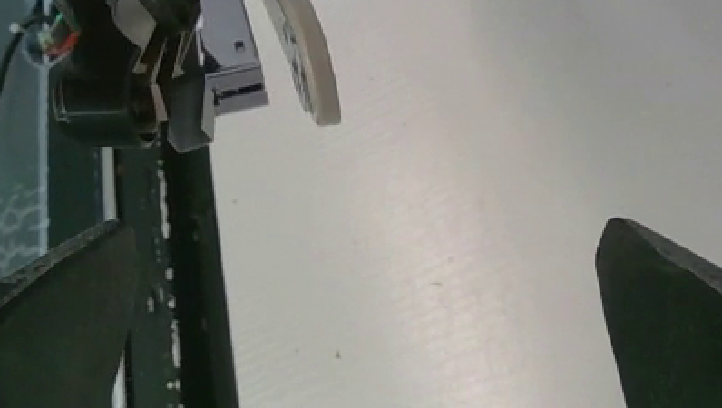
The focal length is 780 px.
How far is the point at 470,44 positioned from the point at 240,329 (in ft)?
0.64

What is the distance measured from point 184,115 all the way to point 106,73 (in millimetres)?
28

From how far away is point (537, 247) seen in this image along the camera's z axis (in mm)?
336

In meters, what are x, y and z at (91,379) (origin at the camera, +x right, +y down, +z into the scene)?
(-0.043, 0.028, 0.127)

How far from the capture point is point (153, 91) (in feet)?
0.74

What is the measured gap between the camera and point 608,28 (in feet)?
1.11

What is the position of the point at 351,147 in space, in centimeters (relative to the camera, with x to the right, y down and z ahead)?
(-0.5, -3.0, 41.2)

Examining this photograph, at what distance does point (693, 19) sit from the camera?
0.32 m

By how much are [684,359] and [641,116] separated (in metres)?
0.23

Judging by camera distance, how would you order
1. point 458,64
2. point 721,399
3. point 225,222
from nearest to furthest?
point 721,399 < point 458,64 < point 225,222

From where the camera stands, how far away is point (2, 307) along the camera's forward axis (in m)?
0.10

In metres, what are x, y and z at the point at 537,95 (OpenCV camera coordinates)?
(0.081, -0.050, 0.352)

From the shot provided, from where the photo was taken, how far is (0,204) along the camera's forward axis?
60.3cm

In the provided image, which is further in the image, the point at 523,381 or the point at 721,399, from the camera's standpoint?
the point at 523,381

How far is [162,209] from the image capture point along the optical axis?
0.49m

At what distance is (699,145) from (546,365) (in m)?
0.11

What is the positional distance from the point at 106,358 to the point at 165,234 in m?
0.36

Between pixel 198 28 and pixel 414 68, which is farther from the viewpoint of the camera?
pixel 414 68

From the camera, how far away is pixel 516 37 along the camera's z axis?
0.37m

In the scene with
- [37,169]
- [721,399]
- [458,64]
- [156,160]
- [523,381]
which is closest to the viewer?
[721,399]

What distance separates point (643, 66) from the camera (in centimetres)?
32.5

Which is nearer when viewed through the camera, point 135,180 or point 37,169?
point 135,180

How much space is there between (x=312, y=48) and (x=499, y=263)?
0.17m
